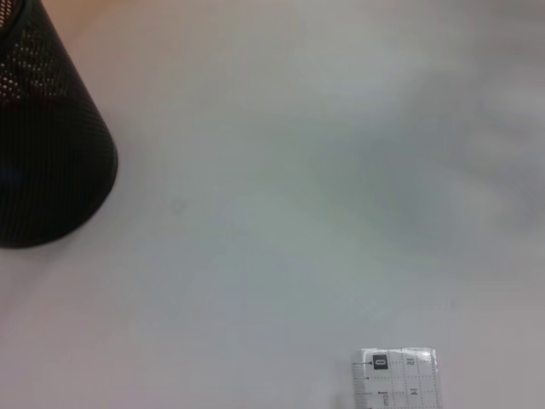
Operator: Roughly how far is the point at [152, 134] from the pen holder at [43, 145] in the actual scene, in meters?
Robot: Around 0.073 m, point to point.
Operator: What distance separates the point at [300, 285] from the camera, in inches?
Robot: Looks like 8.7 in.
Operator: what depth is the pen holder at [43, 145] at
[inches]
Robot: 7.5 in, roughly.
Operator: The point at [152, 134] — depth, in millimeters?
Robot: About 257 mm from the camera.
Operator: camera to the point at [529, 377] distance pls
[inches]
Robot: It's roughly 8.0 in from the lens.
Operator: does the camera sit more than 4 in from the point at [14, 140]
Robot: Yes.
